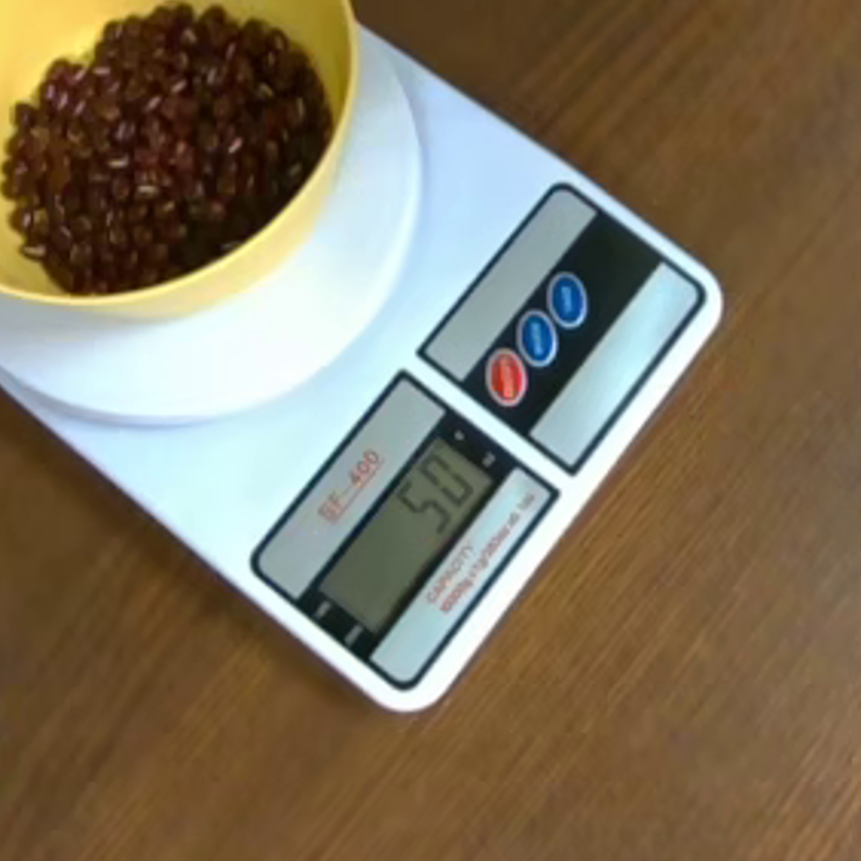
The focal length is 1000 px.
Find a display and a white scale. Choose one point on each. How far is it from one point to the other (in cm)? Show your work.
Display: pixel (422, 511), depth ≈ 27.1 cm
White scale: pixel (370, 428), depth ≈ 27.4 cm
Offset across the image ≈ 2.7 cm
Depth offset = 27.4 - 27.1 = 0.3 cm
Total distance = √(offset across the image² + depth offset²) = √(2.7² + 0.3²) = 2.7 cm
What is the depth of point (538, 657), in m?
0.277
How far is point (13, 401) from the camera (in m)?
0.304
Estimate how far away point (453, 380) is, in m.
0.279
